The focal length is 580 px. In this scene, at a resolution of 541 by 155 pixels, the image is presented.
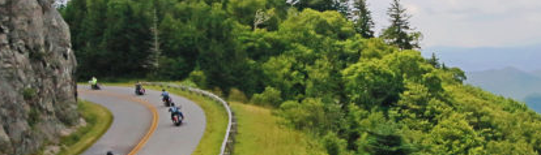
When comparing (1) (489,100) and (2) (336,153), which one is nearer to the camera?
(2) (336,153)

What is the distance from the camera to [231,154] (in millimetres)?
23413

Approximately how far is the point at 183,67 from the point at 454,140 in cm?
3492

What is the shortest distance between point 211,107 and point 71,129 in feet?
34.5

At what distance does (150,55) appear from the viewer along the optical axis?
2480 inches

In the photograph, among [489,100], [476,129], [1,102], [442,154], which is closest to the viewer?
[1,102]

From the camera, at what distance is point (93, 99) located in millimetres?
44345

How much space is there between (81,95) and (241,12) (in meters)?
29.3

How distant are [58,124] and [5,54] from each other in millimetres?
4662

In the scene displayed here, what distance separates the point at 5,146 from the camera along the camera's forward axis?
71.7 ft

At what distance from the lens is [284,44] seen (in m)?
62.3

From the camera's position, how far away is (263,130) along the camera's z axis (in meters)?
29.6

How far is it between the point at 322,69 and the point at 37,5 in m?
28.6

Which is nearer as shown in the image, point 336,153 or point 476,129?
point 336,153

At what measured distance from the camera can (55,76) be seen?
30.1 meters

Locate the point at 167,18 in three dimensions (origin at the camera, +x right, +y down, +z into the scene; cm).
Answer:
(-1098, -643, 6392)

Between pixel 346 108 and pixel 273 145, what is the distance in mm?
14802

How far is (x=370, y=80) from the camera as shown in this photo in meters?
43.1

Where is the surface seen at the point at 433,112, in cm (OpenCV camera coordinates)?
(1132, 244, 3951)

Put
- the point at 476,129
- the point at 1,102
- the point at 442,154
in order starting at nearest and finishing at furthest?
the point at 1,102 < the point at 442,154 < the point at 476,129

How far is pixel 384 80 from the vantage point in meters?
42.8

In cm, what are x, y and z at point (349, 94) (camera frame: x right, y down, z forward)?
(589, 123, 4227)

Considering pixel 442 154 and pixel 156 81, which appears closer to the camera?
pixel 442 154
